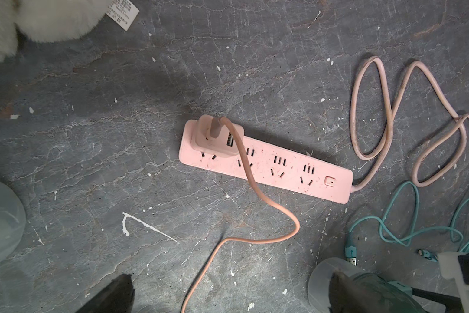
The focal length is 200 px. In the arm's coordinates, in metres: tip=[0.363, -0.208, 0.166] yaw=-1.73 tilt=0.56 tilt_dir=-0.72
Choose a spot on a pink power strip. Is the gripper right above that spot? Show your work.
Pink power strip: at (284, 169)
Where the gripper would land: (190, 217)
Error right in the image ≈ 0.107 m
Error up in the image ≈ 0.052 m
Image right, in the arm's axes = (cos(yaw), sin(yaw)) = (cos(-1.73), sin(-1.73)) = (-0.159, -0.987)
Image up, in the arm's axes = (-sin(yaw), cos(yaw)) = (0.987, -0.159)
Move = error right * image right + error up * image up = 0.107 * (-0.159, -0.987) + 0.052 * (0.987, -0.159) = (0.034, -0.114) m
New position = tip + move = (0.363, -0.208) + (0.034, -0.114) = (0.397, -0.322) m
Length of the move = sqrt(0.034^2 + (-0.114)^2) = 0.119 m
Lined up (within 0.02 m)? 0.119 >= 0.02, so no
